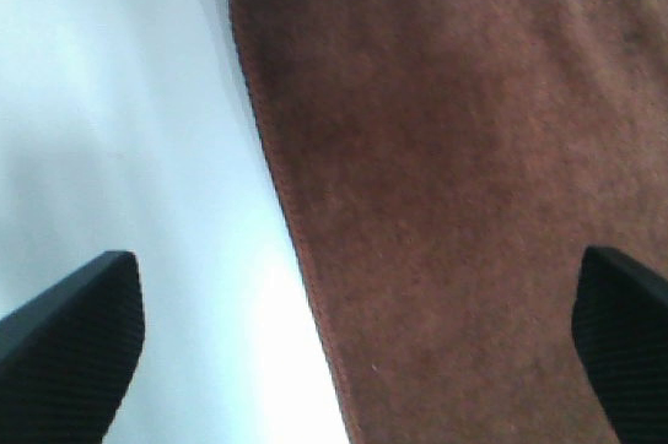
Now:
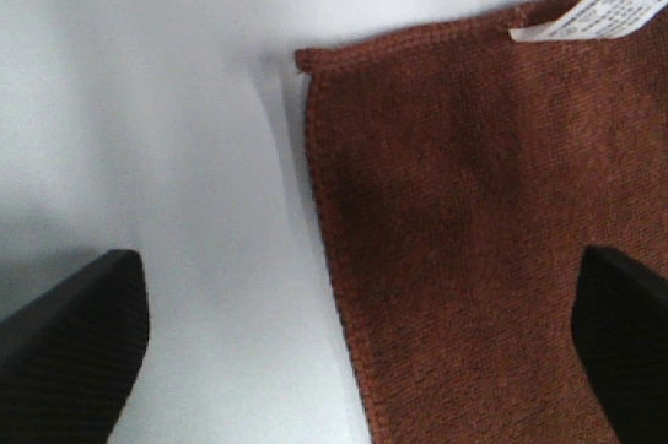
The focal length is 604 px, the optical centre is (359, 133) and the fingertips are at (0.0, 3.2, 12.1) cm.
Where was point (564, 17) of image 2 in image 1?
out of view
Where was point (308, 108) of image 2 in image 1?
out of view
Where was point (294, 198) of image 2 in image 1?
[228, 77]
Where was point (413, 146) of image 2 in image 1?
[320, 33]
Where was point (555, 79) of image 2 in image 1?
out of view
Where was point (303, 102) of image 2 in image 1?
out of view
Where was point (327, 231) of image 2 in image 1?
[260, 116]
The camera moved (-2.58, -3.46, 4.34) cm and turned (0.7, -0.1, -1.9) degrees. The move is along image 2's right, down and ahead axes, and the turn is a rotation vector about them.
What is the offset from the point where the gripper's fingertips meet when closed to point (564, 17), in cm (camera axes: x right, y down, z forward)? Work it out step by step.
Match in image 1: out of view, so can't triangulate
Depth ≈ 15.3 cm
Right of the camera = (x - centre x) × depth / focal length = (564 - 359) × 15.3 / 604 = 5.2 cm
Down from the camera = (y - centre y) × depth / focal length = (17 - 133) × 15.3 / 604 = -2.9 cm
From the fingertips = (right, down, depth) - fingertips = (5.2, -2.9, 15.3) - (0.0, 3.2, 12.1) = (5.2, -6.1, 3.2) cm
Between the fingers? no
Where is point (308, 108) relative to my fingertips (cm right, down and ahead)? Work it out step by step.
Match in image 1: out of view, so can't triangulate
Depth ≈ 14.6 cm
Right of the camera = (x - centre x) × depth / focal length = (308 - 359) × 14.6 / 604 = -1.2 cm
Down from the camera = (y - centre y) × depth / focal length = (108 - 133) × 14.6 / 604 = -0.6 cm
From the fingertips = (right, down, depth) - fingertips = (-1.2, -0.6, 14.6) - (0.0, 3.2, 12.1) = (-1.2, -3.8, 2.5) cm
Between the fingers? no
